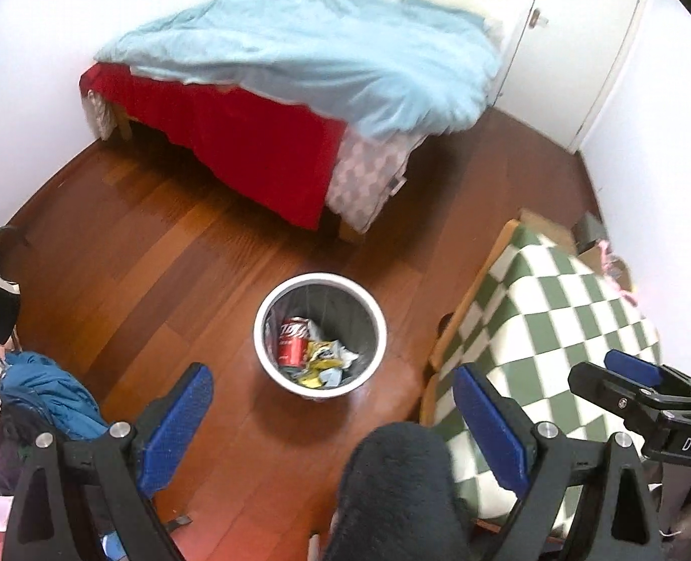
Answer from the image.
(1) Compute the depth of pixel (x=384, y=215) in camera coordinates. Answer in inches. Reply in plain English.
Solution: The distance between the lens and pixel (x=384, y=215) is 43.8 inches.
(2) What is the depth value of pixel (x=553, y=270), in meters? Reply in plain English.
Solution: Pixel (x=553, y=270) is at a depth of 0.519 meters.
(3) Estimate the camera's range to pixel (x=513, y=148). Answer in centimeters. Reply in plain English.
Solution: From the viewpoint of this photo, pixel (x=513, y=148) is 170.5 centimeters away.
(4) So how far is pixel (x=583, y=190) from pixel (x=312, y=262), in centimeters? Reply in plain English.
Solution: A string stretched from pixel (x=583, y=190) to pixel (x=312, y=262) would measure 207.2 centimeters.
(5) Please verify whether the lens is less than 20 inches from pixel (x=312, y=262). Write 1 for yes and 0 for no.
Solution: 0
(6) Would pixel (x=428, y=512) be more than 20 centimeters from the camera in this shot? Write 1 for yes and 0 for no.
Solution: 1
